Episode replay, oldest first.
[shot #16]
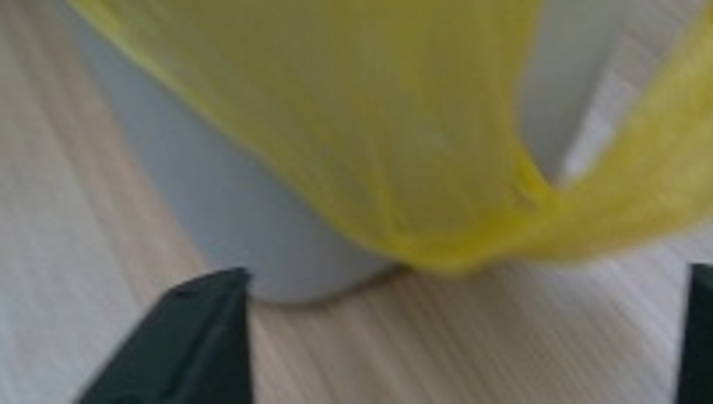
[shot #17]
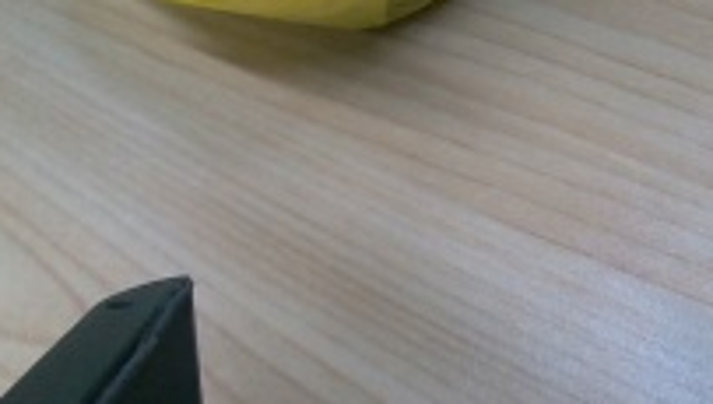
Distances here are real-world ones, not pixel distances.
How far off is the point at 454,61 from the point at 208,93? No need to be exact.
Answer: Approx. 5 cm.
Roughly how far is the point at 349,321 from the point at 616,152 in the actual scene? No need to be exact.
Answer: Approx. 6 cm.
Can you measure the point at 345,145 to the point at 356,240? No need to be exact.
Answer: Approx. 2 cm.
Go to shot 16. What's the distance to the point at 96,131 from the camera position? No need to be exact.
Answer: Approx. 21 cm.
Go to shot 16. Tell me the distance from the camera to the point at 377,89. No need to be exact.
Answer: Approx. 10 cm.
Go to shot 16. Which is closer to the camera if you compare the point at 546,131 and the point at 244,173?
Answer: The point at 244,173.
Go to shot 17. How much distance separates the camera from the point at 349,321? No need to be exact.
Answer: Approx. 13 cm.
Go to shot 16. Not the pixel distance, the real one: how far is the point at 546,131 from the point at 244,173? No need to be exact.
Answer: Approx. 6 cm.
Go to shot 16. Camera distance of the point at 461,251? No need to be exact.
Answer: Approx. 13 cm.
